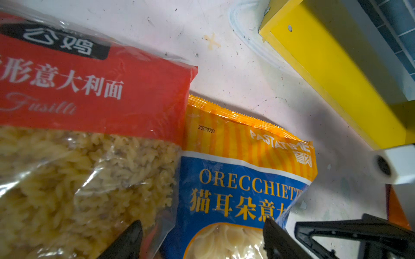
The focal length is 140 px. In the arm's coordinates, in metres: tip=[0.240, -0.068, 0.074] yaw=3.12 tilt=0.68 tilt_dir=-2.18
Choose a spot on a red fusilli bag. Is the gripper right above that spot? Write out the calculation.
Red fusilli bag: at (89, 89)
Going straight down, the gripper lands at: (190, 213)
Error right in the image: about -0.067 m
Error up in the image: about 0.080 m
Image right, in the arm's axes = (cos(yaw), sin(yaw)) = (cos(3.12), sin(3.12)) = (-1.000, 0.022)
Image up, in the arm's axes = (-sin(yaw), cos(yaw)) = (-0.022, -1.000)
Move = error right * image right + error up * image up = -0.067 * (-1.000, 0.022) + 0.080 * (-0.022, -1.000) = (0.065, -0.081) m
Goal = tip + move = (0.240, -0.068) + (0.065, -0.081) = (0.305, -0.149) m
Distance to move = sqrt(0.065^2 + (-0.081)^2) = 0.104 m
Lined up (within 0.02 m)? 0.104 >= 0.02, so no
